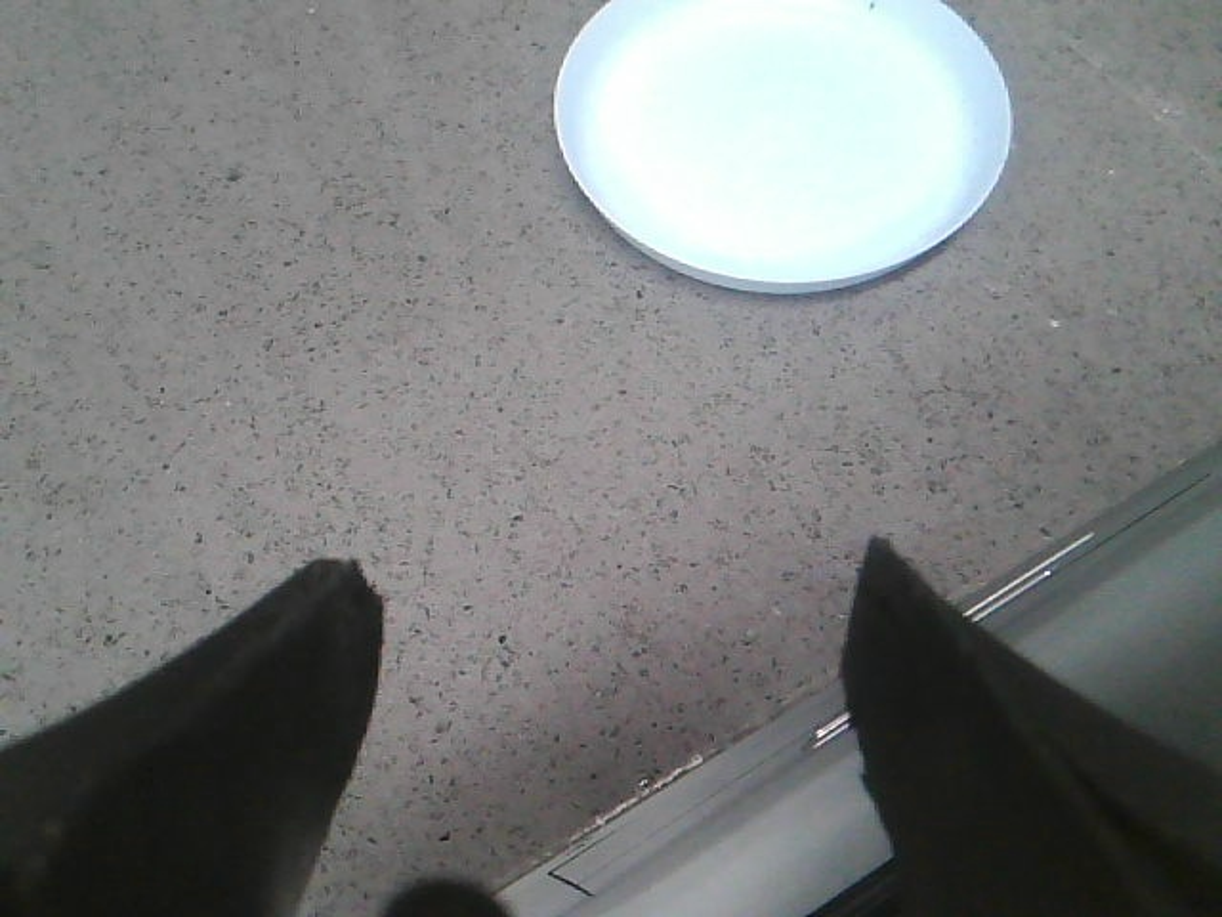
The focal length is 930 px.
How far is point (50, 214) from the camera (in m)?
0.390
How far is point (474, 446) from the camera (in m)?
0.334
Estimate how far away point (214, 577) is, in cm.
31.4
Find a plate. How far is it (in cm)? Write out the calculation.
Location: (774, 144)
Endpoints: (560, 146), (1009, 146)
Apparent span = 1009 - 560 = 449 px
Physical span ≈ 17.7 cm
Depth = focal length * physical span / apparent span = 930 * 17.7 / 449 = 36.7 cm
